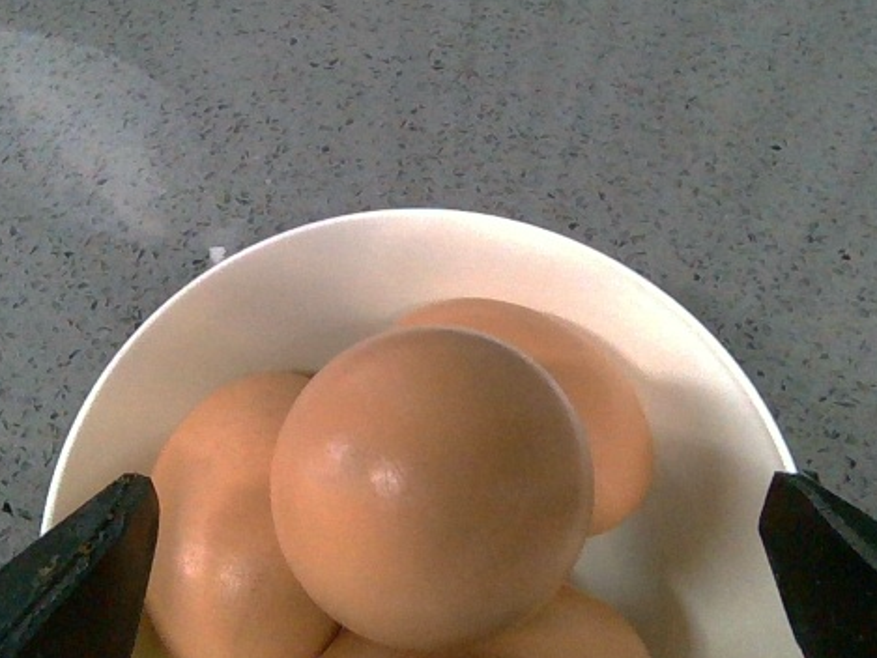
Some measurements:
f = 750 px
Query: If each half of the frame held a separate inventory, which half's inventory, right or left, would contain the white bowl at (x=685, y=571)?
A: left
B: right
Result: B
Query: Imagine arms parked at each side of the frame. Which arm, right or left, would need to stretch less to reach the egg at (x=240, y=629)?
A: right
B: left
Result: B
